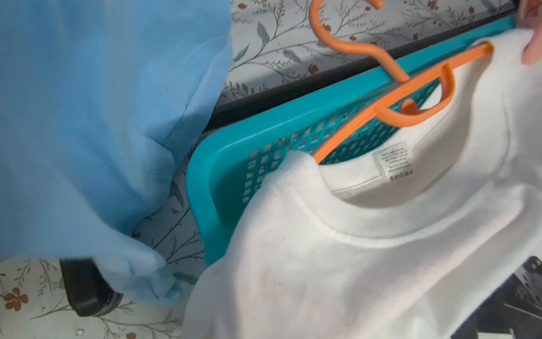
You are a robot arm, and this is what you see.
Out of the basket at [226, 158] and point [416, 161], the one further from the camera is point [416, 161].
Taking depth into account, the basket at [226, 158] and point [305, 256] are 7.2 cm apart.
The camera sees point [318, 205] at a depth of 17.6 cm.
The white shirt at [411, 234] appears at a camera distance of 18.7 cm.
